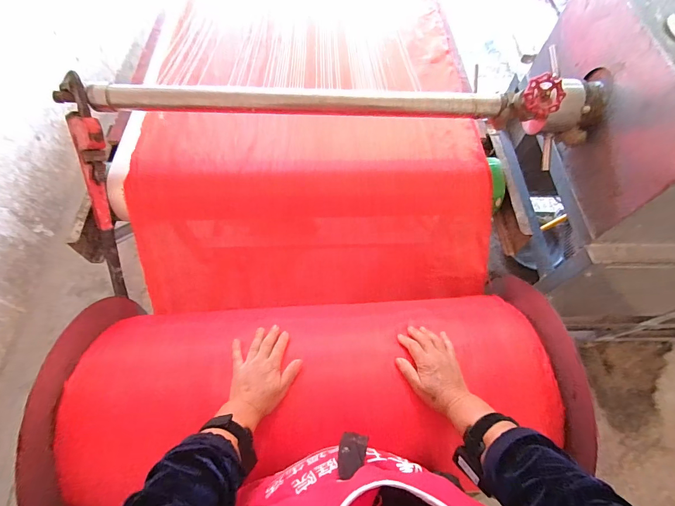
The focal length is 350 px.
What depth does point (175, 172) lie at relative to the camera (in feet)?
2.61

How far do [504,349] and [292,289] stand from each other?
1.616 ft

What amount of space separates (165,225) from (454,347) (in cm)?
68.6

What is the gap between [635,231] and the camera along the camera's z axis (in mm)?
716

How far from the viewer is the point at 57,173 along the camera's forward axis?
1.60m

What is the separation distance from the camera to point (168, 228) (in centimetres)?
83.0

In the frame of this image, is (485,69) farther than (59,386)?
Yes

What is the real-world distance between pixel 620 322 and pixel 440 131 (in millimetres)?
1213

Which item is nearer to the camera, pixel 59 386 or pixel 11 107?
pixel 59 386

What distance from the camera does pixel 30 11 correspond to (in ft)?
4.92

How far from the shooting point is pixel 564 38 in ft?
2.78

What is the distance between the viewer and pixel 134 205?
31.46 inches

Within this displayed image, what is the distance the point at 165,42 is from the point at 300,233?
2.418 ft

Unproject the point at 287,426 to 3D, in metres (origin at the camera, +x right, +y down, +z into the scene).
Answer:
(-0.080, 0.278, 0.563)

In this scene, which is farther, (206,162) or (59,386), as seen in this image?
(206,162)

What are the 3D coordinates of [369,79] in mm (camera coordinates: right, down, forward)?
(79, -425, 857)

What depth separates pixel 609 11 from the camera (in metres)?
0.71

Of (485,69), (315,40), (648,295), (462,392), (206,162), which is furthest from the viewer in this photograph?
(485,69)

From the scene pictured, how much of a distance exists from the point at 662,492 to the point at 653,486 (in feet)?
0.10

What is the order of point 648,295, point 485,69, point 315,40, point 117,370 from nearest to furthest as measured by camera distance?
point 117,370
point 315,40
point 648,295
point 485,69

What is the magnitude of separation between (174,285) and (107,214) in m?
0.23

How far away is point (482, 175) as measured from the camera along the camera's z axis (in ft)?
2.65

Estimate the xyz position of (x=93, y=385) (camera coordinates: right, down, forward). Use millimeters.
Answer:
(-408, 223, 587)
